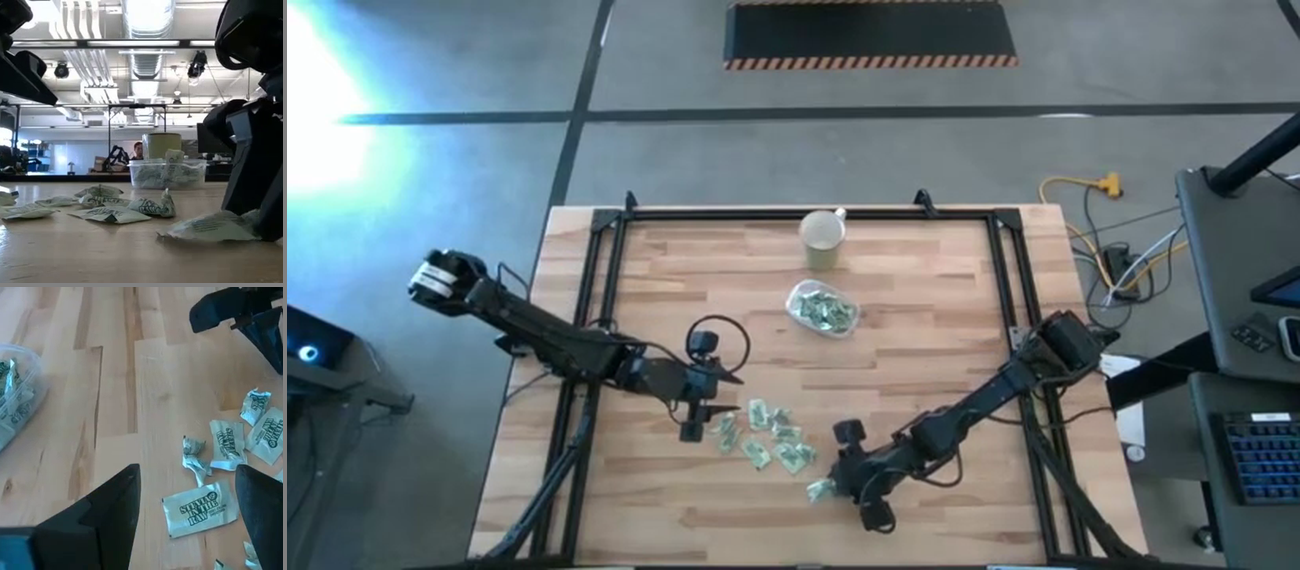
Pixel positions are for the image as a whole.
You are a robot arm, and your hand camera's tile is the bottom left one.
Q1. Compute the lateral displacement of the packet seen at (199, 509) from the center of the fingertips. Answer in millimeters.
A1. 17 mm to the right

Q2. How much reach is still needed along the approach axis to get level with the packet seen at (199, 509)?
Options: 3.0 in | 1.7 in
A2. 3.0 in

